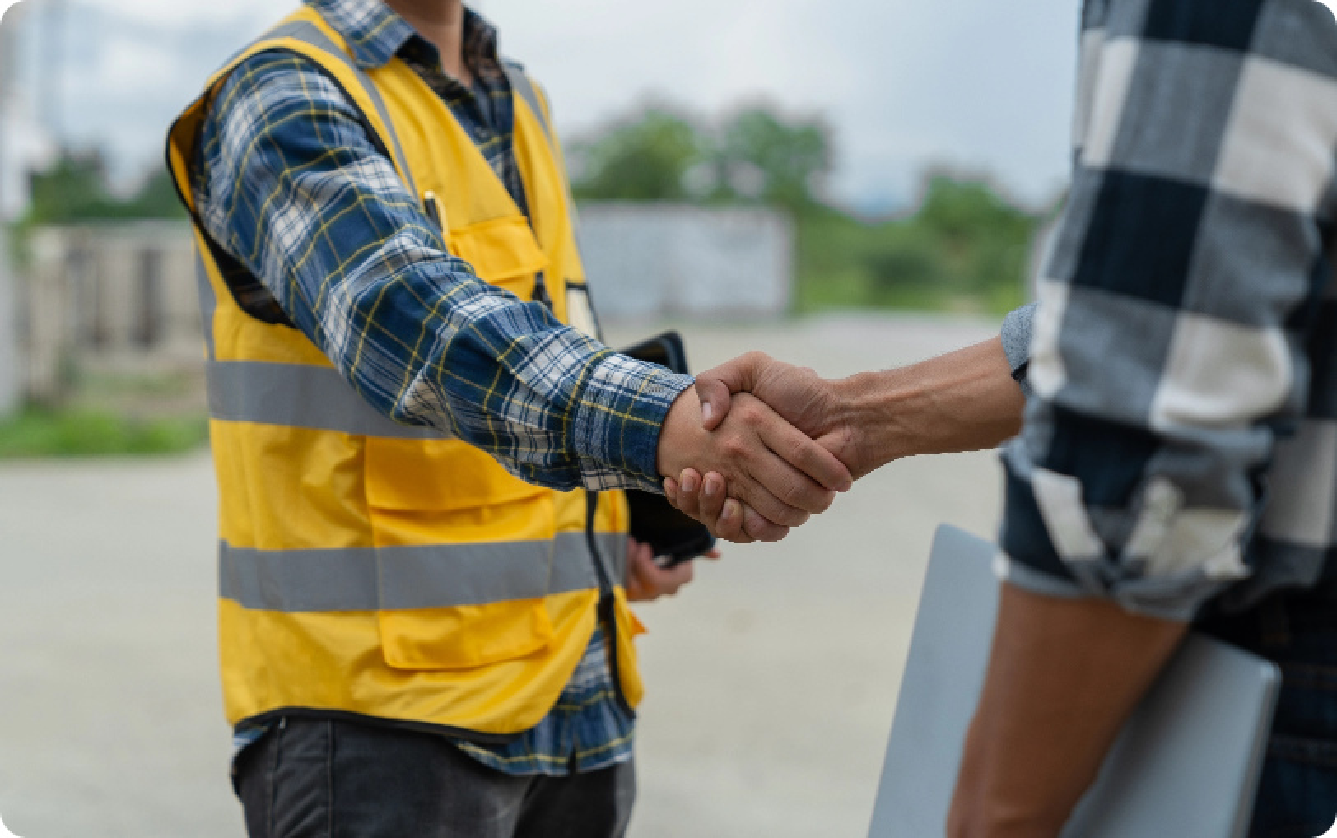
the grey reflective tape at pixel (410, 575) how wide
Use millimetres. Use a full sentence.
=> The grey reflective tape at pixel (410, 575) is approximately 50 mm in width.
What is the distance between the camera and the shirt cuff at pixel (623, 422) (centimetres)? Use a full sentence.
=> The camera sees the shirt cuff at pixel (623, 422) at a depth of 162.6 cm.
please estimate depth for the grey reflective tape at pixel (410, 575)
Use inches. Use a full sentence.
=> The z-distance from the camera to the grey reflective tape at pixel (410, 575) is 67.9 in.
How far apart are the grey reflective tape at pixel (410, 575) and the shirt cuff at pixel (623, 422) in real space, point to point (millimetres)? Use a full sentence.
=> As the crow flies, the grey reflective tape at pixel (410, 575) to the shirt cuff at pixel (623, 422) is 254 mm.
